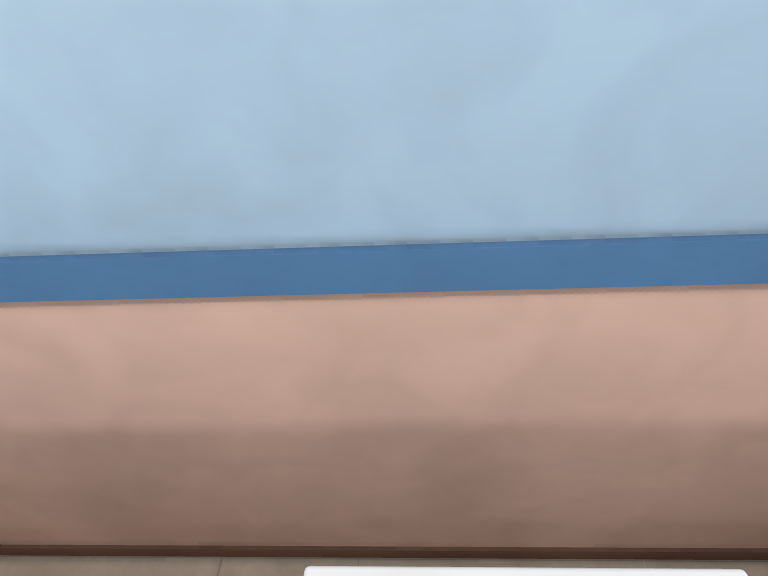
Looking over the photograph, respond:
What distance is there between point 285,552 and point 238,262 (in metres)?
1.622

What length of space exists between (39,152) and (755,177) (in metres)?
1.371

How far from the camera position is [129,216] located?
1104mm

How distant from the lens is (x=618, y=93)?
2.954 feet

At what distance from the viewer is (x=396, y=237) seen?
3.677 ft

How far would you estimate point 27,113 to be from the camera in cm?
95.5

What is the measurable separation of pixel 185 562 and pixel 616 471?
1825mm

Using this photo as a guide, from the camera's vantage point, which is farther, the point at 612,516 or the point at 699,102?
the point at 612,516

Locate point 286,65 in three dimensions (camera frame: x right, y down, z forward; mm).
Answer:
(-164, -375, 885)

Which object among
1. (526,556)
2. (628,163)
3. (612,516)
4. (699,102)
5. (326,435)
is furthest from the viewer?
(526,556)

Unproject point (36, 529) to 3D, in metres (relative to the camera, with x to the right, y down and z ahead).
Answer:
(-1.455, 1.011, 2.198)

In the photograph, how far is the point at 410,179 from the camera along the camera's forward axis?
3.363 ft

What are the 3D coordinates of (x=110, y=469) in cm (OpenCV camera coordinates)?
(-95.6, 63.5, 183.6)

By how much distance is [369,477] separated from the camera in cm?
182.2

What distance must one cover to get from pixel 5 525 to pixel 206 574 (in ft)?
2.786

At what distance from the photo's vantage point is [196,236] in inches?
44.66

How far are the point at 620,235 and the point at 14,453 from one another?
6.537ft

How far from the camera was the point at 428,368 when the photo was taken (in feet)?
4.636

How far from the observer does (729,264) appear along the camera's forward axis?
111.3 centimetres

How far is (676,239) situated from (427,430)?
89.0 centimetres

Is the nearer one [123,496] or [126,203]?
[126,203]

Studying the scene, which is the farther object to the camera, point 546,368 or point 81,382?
point 81,382

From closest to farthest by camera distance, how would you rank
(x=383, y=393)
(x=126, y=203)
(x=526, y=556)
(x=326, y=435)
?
(x=126, y=203)
(x=383, y=393)
(x=326, y=435)
(x=526, y=556)
